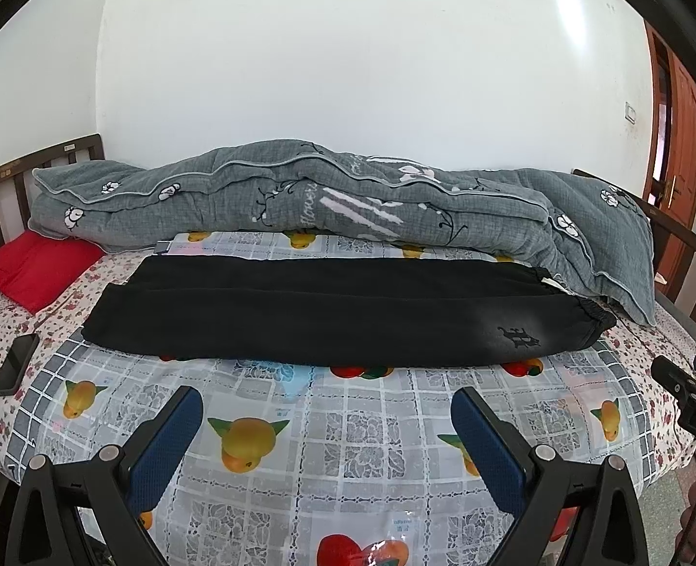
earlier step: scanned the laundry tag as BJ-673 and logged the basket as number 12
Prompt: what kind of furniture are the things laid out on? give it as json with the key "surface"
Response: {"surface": "bed"}

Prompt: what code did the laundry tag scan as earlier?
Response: the laundry tag scanned as BJ-673.

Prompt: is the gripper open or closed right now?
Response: the gripper is open.

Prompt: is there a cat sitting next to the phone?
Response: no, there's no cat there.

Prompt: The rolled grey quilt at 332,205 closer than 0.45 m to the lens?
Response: no

